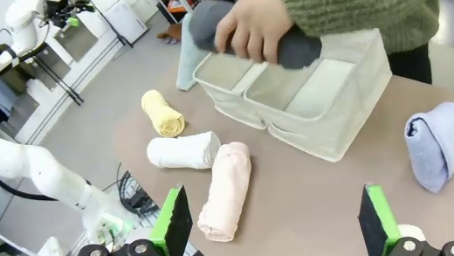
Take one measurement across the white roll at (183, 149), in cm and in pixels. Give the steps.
True span: about 7.7 cm
Endpoints: (183, 137), (183, 167)
Span in the image = 167 - 137 = 30 px
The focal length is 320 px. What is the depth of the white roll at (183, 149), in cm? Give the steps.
Depth = focal length * true span / span in the image = 320 * 7.7 / 30 = 82.1 cm
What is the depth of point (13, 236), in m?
2.598
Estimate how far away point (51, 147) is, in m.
3.291
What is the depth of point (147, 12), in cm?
424.7
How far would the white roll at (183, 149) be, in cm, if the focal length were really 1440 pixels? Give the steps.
Depth = focal length * true span / span in the image = 1440 * 7.7 / 30 = 369.6 cm
